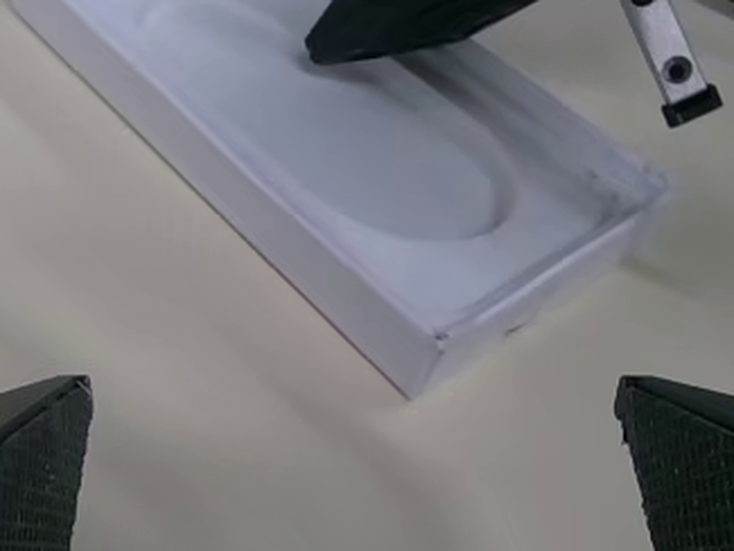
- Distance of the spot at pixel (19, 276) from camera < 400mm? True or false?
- true
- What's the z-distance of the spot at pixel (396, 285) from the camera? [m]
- approximately 0.220m
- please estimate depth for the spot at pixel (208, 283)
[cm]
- approximately 21.2cm
